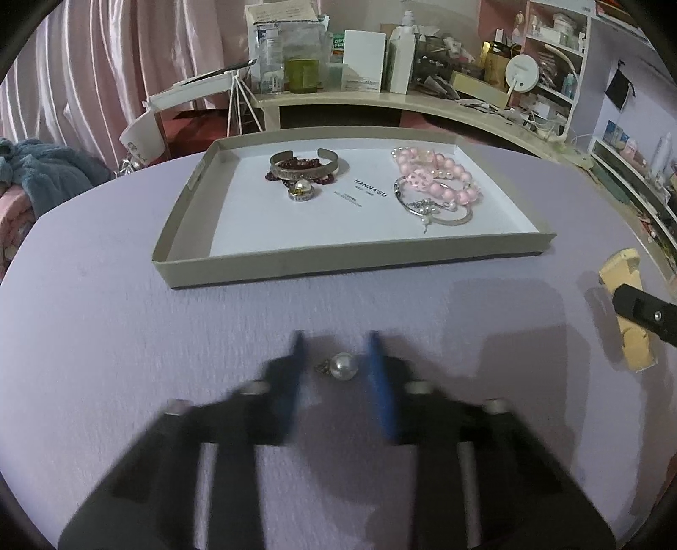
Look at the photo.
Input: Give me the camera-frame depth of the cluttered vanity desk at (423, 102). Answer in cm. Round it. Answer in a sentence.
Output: The cluttered vanity desk at (423, 102) appears at a camera distance of 56 centimetres.
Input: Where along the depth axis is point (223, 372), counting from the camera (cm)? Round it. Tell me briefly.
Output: The picture puts point (223, 372) at a depth of 12 centimetres.
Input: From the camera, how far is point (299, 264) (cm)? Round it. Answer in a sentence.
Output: The distance from the camera to point (299, 264) comes out to 15 centimetres.
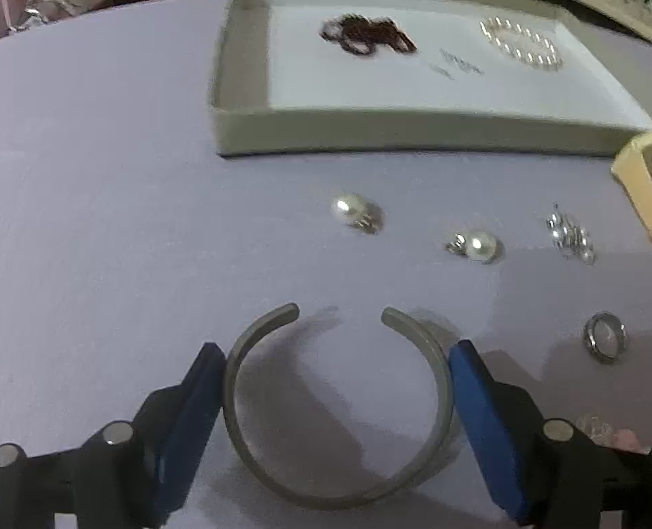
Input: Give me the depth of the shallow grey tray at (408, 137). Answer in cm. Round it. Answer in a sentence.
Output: The shallow grey tray at (408, 137) appears at a camera distance of 18 centimetres.
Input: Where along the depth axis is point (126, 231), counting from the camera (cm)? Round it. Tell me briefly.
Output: The picture puts point (126, 231) at a depth of 16 centimetres.
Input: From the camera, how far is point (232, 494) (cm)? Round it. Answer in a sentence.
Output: The distance from the camera to point (232, 494) comes out to 11 centimetres.
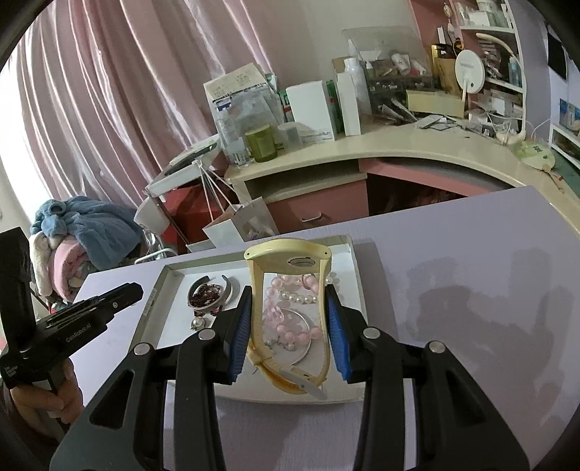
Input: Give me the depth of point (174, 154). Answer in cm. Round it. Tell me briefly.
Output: Point (174, 154) appears at a camera distance of 89 centimetres.
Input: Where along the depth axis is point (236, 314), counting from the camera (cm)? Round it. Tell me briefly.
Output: The picture puts point (236, 314) at a depth of 9 centimetres.
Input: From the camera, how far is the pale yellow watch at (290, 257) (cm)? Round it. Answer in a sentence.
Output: The distance from the camera to the pale yellow watch at (290, 257) comes out to 12 centimetres.
